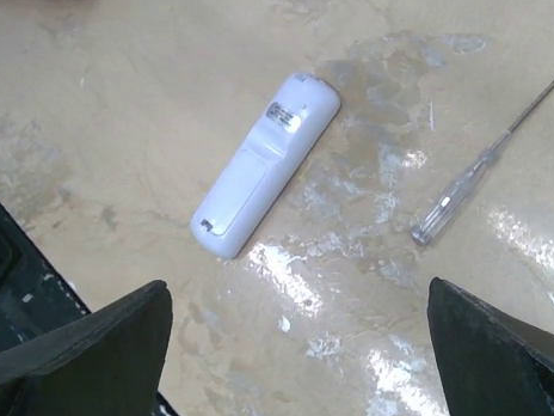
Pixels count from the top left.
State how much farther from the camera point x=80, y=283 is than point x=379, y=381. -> 11.7 centimeters
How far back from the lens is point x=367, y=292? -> 30.1 centimeters
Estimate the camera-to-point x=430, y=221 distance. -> 28.9 centimeters
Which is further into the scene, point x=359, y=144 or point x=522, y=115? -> point x=359, y=144
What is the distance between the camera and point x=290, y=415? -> 30.8 centimeters
